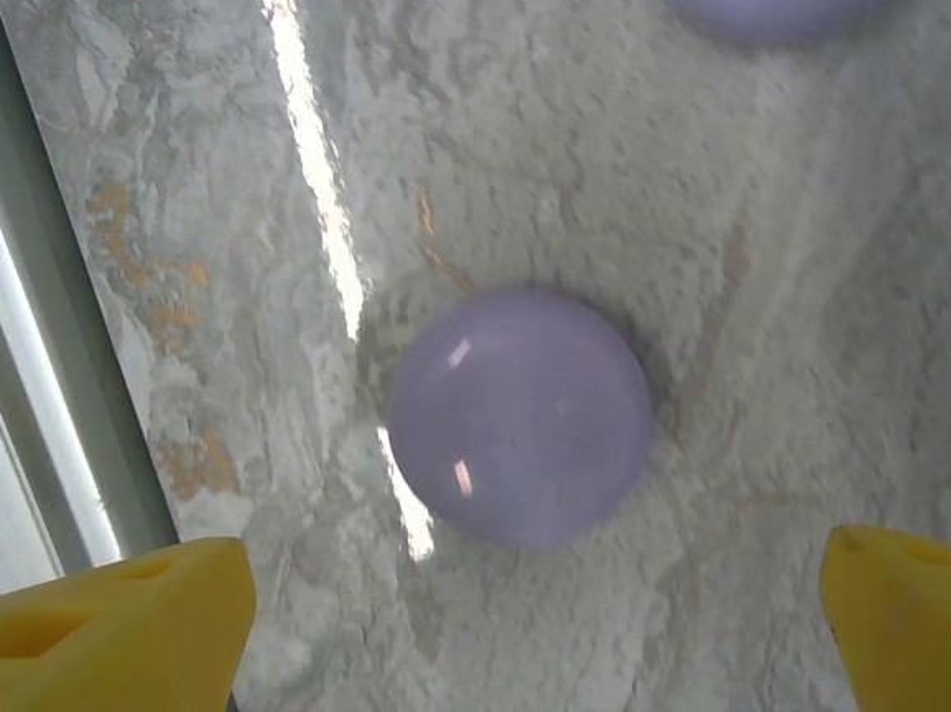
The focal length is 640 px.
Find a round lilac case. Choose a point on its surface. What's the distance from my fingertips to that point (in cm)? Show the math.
Where the fingertips would meet: at (535, 561), depth ≈ 9.3 cm
Round lilac case: at (519, 418), depth ≈ 13.3 cm
Forward = object depth - fingertip depth = 13.3 - 9.3 = 4.0 cm
Right of the fingertips ≈ -0.3 cm
Down from the fingertips ≈ -1.5 cm
Distance = √(forward² + right² + down²) = √(4.0² + (-0.3)² + (-1.5)²) = 4.3 cm
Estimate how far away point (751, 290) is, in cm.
12.4
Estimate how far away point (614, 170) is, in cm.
12.1
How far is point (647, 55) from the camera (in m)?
0.116
